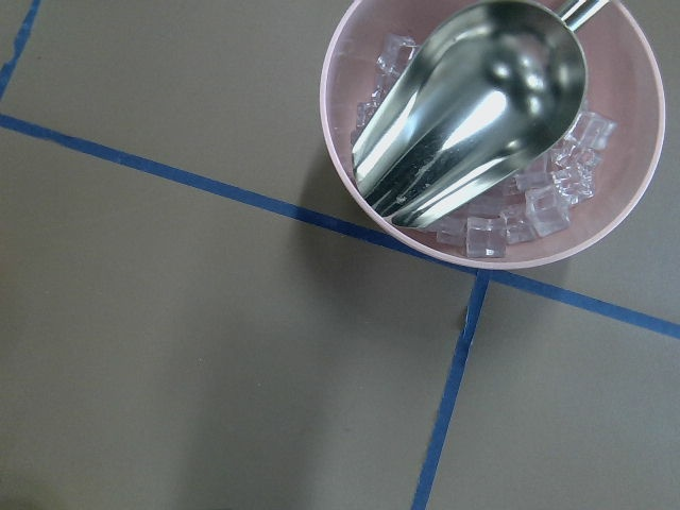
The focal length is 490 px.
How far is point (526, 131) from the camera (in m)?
0.296
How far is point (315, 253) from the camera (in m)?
0.368
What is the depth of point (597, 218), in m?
0.293
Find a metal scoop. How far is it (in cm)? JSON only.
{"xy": [478, 96], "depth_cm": 30.3}
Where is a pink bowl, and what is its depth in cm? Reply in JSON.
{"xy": [338, 106], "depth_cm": 31.8}
